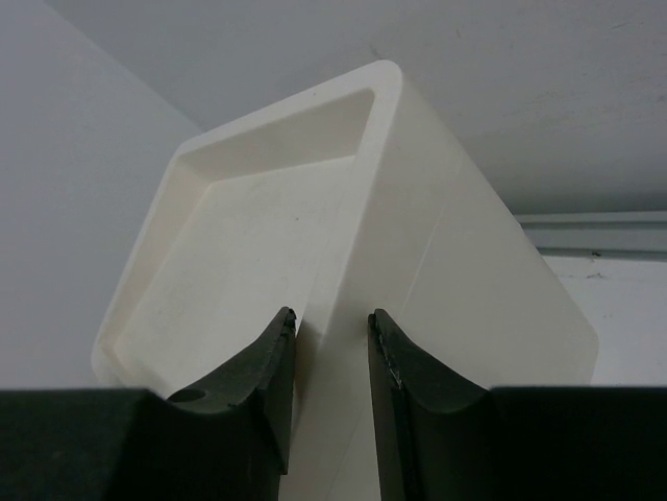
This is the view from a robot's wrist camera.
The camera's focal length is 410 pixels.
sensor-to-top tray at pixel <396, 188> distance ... 13.9 cm
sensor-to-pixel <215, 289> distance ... 26.1 cm
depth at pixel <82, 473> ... 3.0 cm
